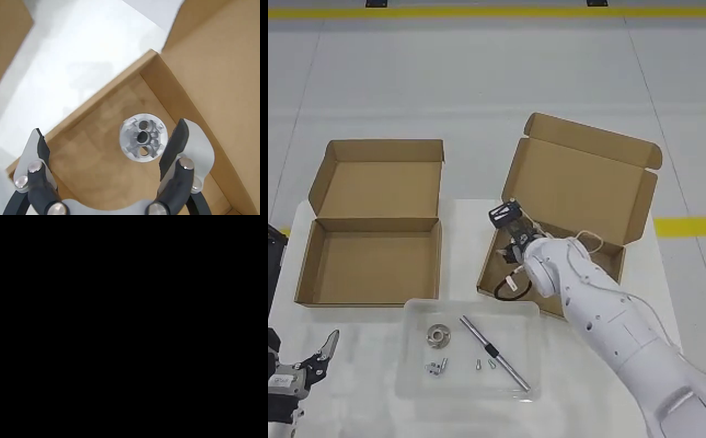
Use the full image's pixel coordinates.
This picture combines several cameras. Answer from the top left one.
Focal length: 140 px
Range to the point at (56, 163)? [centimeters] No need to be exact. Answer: 20 cm.
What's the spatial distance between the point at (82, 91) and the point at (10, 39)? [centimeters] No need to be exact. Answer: 12 cm.
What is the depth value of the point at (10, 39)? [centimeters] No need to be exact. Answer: 16 cm.
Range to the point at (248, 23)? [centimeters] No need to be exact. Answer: 13 cm.
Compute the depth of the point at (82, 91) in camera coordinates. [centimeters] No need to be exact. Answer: 20 cm.
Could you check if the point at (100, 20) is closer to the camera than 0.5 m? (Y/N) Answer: Y.
